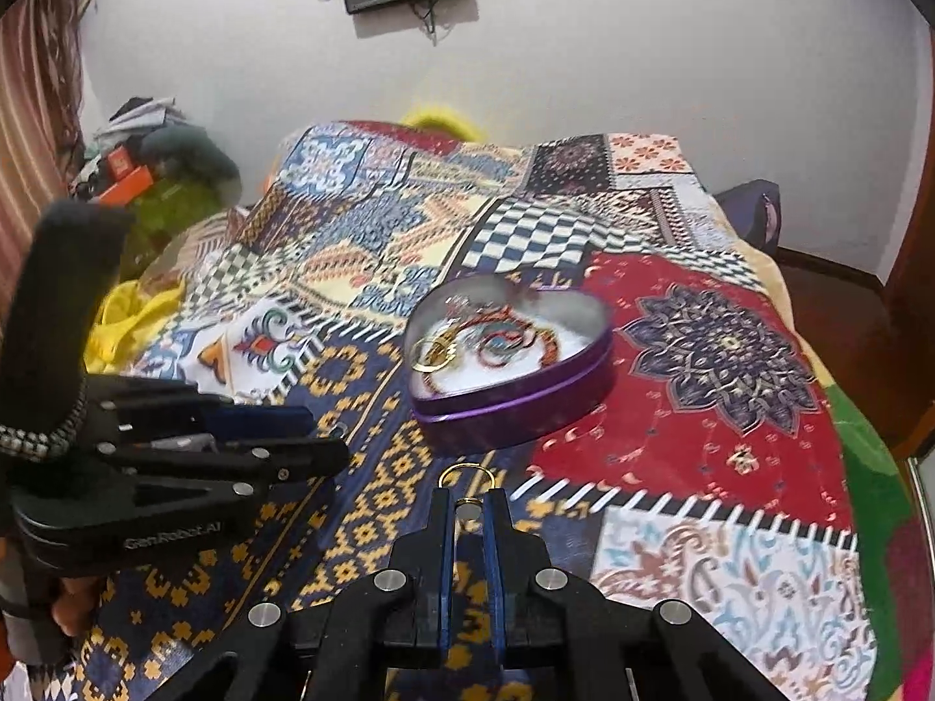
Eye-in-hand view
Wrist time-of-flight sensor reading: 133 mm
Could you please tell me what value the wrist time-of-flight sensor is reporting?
It reads 133 mm.
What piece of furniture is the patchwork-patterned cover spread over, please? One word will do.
Bed
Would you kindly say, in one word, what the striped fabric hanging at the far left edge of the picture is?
Curtain
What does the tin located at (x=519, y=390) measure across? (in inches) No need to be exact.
3 inches
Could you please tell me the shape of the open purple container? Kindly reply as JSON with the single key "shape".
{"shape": "heart"}
